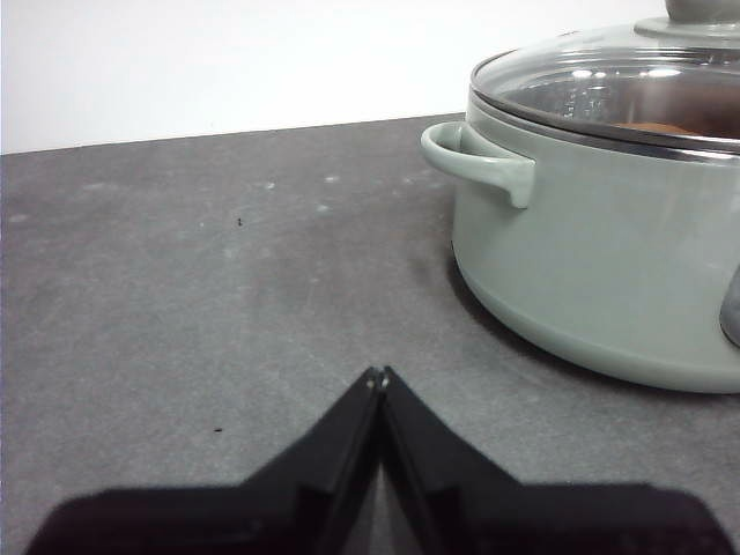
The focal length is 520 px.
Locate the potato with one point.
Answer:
(661, 126)

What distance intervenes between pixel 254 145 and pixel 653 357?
21.92 inches

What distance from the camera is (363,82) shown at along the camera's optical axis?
73.1 centimetres

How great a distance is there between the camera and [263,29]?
670mm

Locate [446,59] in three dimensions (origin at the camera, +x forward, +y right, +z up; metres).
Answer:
(0.737, 0.096, 0.306)

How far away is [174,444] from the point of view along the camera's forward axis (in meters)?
0.267

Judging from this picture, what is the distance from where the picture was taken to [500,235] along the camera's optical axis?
281mm

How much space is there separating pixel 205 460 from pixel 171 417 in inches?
1.52

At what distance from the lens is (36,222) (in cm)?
49.8

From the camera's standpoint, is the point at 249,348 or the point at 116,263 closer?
the point at 249,348

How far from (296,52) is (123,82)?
0.729 feet

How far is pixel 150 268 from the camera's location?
41.6cm

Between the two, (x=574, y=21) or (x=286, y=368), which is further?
(x=574, y=21)

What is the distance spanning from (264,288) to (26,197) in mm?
345

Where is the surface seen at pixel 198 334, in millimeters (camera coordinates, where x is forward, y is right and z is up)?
(343, -117, -37)

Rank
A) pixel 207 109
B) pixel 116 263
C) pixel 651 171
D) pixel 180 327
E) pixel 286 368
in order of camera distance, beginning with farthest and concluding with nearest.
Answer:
pixel 207 109, pixel 116 263, pixel 180 327, pixel 286 368, pixel 651 171

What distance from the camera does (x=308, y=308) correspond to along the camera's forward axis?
1.191 ft

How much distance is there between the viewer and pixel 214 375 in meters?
0.309
